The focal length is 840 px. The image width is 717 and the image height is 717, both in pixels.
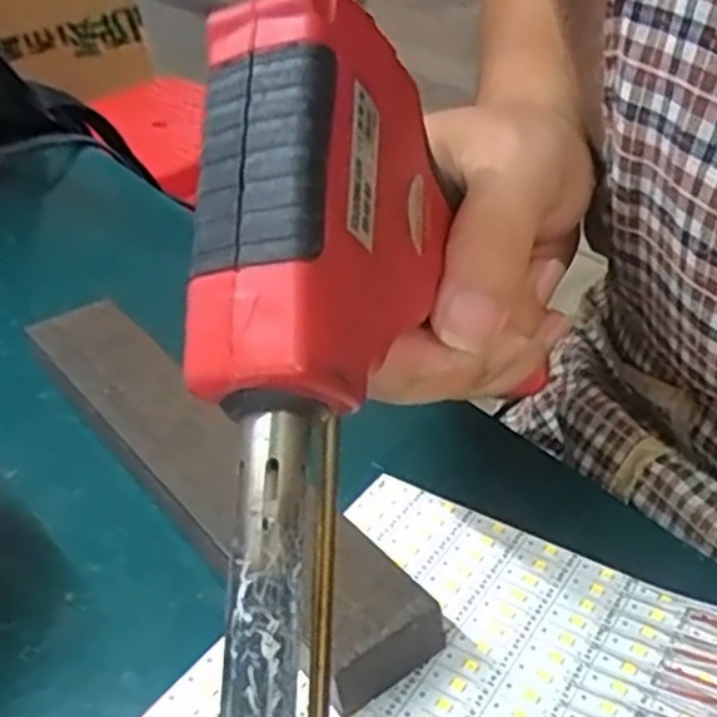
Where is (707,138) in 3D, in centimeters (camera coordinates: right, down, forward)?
(8.5, -5.3, 20.2)

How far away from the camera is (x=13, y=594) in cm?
23.7

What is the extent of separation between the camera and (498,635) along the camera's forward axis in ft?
0.70

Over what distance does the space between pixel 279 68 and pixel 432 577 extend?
0.447 ft

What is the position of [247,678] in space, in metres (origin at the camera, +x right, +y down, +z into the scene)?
(-0.019, 0.054, 0.140)

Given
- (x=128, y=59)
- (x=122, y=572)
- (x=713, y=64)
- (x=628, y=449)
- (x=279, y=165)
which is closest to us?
(x=279, y=165)

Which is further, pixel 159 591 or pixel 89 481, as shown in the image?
pixel 89 481

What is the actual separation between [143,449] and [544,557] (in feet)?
0.41

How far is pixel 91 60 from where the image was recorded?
1.53 m

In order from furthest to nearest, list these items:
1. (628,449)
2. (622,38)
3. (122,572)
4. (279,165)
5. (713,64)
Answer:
(628,449) > (122,572) > (622,38) > (713,64) > (279,165)

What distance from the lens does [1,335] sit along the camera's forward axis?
13.85 inches

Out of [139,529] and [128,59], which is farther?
[128,59]

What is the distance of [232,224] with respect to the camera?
0.521 feet

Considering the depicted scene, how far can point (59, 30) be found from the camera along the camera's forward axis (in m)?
1.47

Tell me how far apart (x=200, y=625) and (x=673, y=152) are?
17.4 centimetres

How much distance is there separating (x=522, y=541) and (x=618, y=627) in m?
0.04

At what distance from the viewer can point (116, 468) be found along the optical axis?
10.92 inches

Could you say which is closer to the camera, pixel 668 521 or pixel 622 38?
pixel 622 38

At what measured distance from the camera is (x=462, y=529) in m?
0.24

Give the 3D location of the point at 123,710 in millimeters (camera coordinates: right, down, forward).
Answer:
(-57, 86, 206)

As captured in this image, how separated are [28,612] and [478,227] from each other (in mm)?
157

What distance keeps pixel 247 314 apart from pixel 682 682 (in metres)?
0.14

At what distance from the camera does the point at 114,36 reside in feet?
4.94
